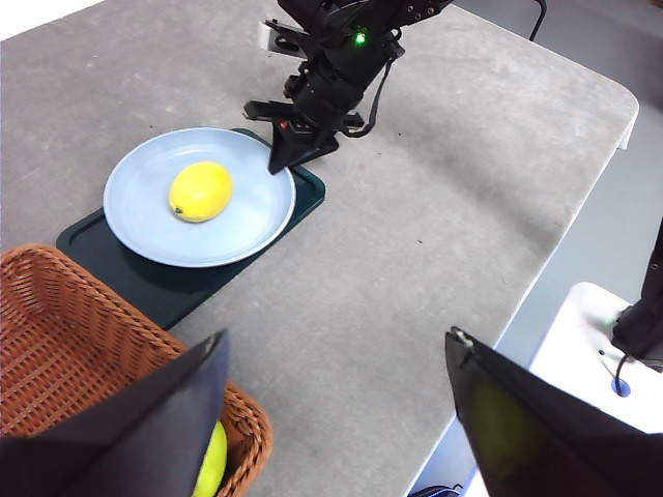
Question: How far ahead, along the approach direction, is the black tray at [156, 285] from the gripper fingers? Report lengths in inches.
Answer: 12.3 inches

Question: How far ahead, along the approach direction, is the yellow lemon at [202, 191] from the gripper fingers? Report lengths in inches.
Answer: 14.5 inches

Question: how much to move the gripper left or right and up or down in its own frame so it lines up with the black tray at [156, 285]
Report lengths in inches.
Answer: 7.1 inches to the left and 5.0 inches down

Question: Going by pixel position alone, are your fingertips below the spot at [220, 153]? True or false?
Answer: True

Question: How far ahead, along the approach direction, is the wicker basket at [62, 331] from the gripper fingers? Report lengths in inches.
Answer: 10.3 inches

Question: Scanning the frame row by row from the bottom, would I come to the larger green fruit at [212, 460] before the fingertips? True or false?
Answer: True

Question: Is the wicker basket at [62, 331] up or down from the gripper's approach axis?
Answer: Down

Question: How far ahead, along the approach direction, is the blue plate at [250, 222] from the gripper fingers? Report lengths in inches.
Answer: 15.3 inches

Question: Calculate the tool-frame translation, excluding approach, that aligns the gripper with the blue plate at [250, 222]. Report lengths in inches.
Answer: 3.9 inches to the left and 3.3 inches down

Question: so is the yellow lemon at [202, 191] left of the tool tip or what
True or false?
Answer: True

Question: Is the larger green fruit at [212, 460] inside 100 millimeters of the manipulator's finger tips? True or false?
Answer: True

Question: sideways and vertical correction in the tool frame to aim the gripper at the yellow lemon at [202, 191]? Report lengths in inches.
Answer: 5.6 inches to the left and 1.7 inches down

